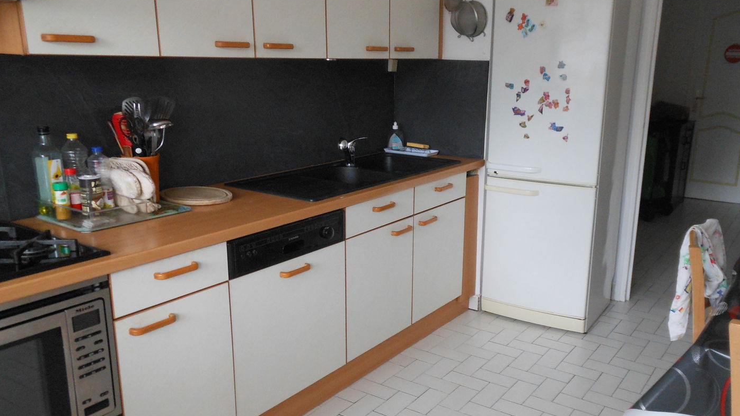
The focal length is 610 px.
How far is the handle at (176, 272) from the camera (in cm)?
186.7
